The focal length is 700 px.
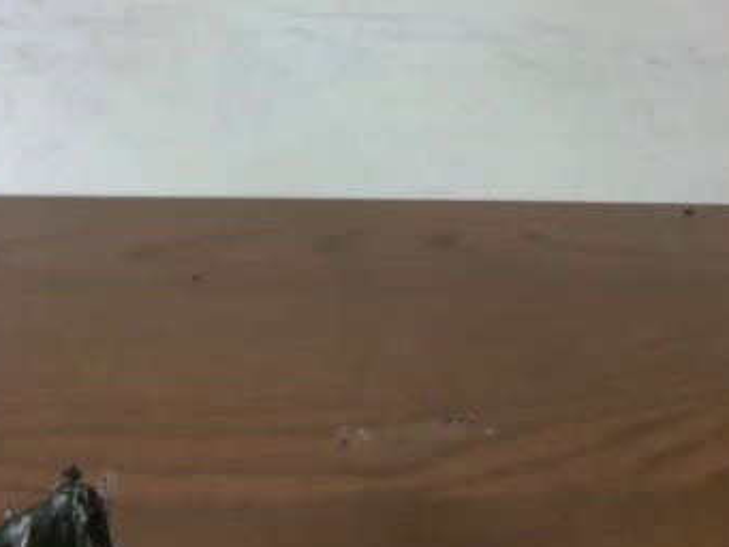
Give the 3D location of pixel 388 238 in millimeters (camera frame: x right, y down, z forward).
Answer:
(20, -28, 554)

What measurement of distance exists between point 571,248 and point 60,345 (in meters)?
0.37

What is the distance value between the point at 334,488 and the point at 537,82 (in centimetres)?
39.1

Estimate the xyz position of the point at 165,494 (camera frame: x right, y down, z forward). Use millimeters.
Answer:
(-89, 101, 324)

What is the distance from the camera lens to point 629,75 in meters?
0.57

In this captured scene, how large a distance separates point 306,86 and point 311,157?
59mm

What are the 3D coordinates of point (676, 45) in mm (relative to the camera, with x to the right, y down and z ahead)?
(261, -191, 557)

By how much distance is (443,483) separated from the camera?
32.7 centimetres

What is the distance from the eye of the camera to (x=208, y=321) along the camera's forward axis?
450 millimetres

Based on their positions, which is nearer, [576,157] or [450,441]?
[450,441]

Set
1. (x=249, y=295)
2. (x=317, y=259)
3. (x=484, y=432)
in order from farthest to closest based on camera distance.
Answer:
(x=317, y=259) → (x=249, y=295) → (x=484, y=432)

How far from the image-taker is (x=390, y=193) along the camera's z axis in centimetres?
61.5

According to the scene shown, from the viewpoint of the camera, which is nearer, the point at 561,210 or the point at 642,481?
the point at 642,481

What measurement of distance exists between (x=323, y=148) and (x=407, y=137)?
7.1 cm

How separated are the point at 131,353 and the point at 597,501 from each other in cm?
27.3

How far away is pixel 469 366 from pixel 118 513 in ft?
0.66

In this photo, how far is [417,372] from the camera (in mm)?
403

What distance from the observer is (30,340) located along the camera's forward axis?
1.413 ft

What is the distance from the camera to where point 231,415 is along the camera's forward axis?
1.220 feet

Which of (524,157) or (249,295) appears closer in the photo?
(249,295)

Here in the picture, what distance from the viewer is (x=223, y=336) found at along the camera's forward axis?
43.6 cm

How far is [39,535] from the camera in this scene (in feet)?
0.29

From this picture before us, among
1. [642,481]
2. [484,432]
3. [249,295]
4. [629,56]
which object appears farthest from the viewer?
[629,56]
